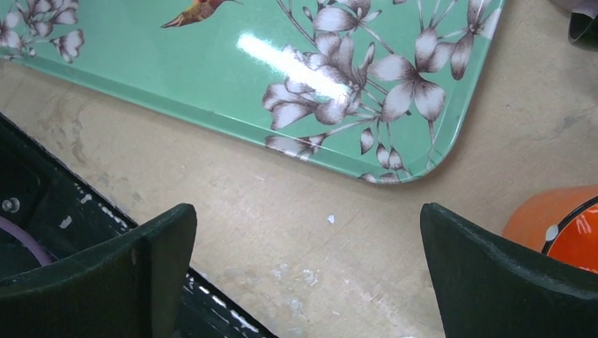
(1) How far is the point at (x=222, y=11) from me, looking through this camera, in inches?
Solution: 11.6 inches.
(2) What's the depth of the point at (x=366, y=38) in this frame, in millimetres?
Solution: 264 millimetres.
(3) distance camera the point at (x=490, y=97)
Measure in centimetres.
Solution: 24.6 centimetres.
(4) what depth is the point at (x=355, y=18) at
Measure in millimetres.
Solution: 266 millimetres.
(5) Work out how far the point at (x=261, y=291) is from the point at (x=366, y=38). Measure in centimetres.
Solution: 20.0 centimetres.
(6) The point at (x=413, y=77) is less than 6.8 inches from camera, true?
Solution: No.
